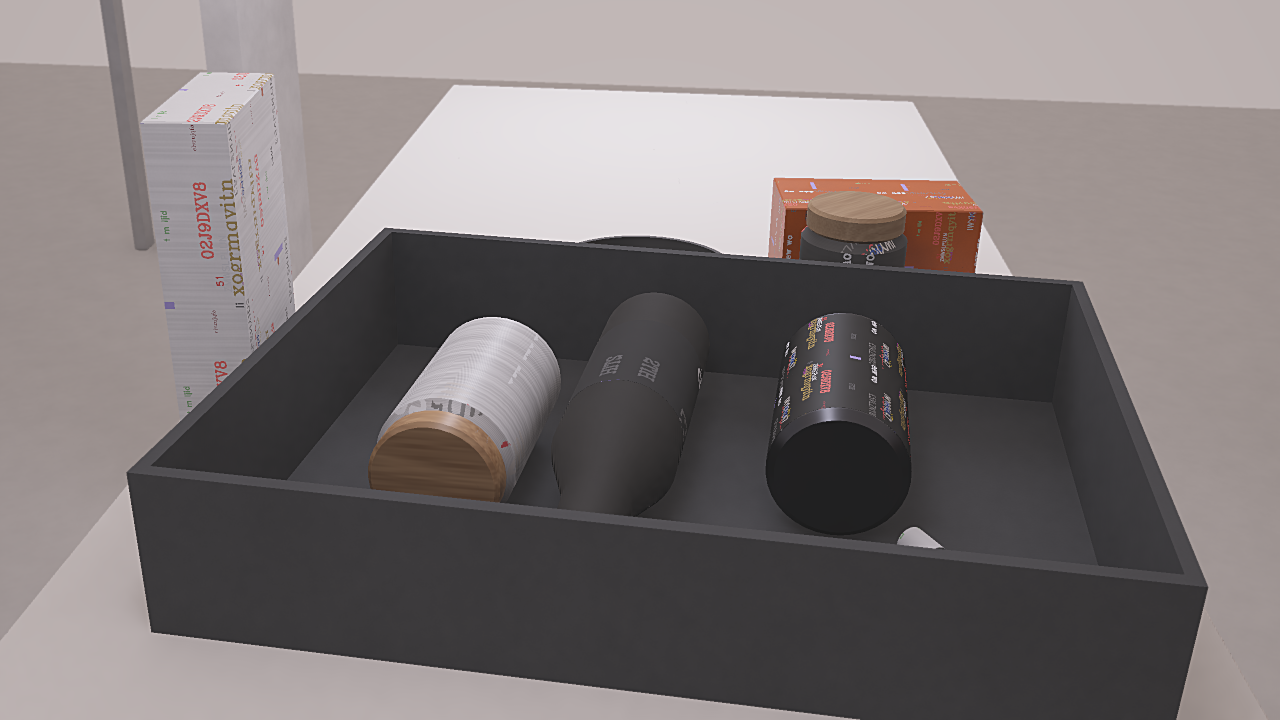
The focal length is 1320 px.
<question>What's the camera depth reading for the jar at (470, 415)? Use meters.</question>
<answer>0.585</answer>
<question>Find out if the box at (218, 224) is farther than 0.25 metres from the camera
True or false?</question>
<answer>true</answer>
<question>How far is the bottle at (631, 408) located from the box at (218, 224)? Use meters.</question>
<answer>0.203</answer>
<question>Depth to the can at (840, 427), please. Use meters.</question>
<answer>0.587</answer>
<question>What's the camera depth reading for pixel (43, 495)? Use meters.</question>
<answer>2.238</answer>
<question>Kindly provide the distance between the jar at (470, 415) and the can at (840, 427). Use meters.</question>
<answer>0.165</answer>
